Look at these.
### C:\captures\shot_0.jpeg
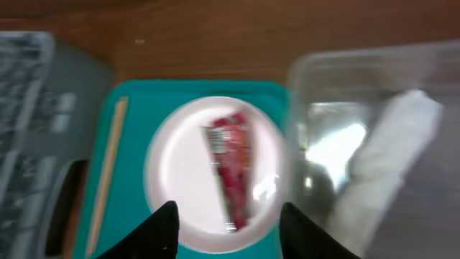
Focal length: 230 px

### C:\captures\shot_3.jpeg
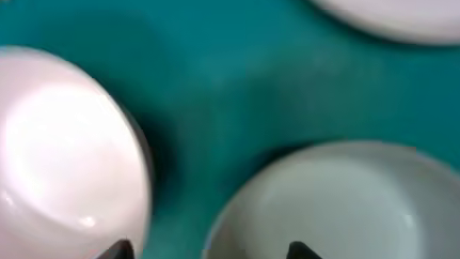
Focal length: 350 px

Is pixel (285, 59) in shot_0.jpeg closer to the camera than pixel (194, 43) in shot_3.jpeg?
no

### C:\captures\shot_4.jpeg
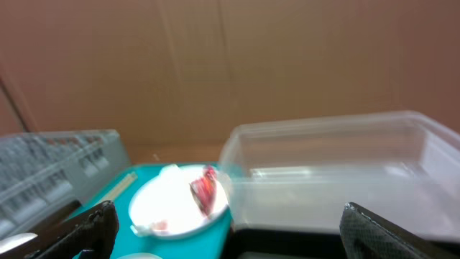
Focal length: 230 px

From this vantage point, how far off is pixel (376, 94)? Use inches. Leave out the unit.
20.9

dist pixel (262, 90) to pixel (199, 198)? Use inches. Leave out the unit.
12.4

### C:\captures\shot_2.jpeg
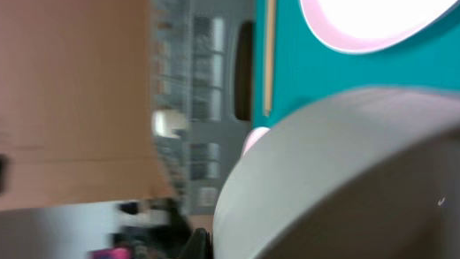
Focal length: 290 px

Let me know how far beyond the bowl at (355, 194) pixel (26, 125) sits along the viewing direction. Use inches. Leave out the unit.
29.1

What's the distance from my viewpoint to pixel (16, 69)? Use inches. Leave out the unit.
32.7

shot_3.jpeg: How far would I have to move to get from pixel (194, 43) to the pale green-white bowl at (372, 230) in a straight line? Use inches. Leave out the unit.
5.2

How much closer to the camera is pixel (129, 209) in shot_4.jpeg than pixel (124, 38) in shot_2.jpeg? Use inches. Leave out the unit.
18.4

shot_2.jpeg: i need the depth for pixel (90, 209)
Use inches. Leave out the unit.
114.4

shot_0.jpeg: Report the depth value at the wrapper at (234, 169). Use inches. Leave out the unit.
10.7

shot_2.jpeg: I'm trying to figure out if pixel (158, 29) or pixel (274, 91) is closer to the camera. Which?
pixel (274, 91)

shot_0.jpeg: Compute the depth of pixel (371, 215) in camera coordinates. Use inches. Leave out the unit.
8.2

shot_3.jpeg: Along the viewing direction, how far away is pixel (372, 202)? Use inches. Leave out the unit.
6.8

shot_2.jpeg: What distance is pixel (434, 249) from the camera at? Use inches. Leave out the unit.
5.0

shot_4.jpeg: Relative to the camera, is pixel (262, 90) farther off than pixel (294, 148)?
yes

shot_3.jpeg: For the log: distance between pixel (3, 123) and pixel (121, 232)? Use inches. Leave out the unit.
3.3

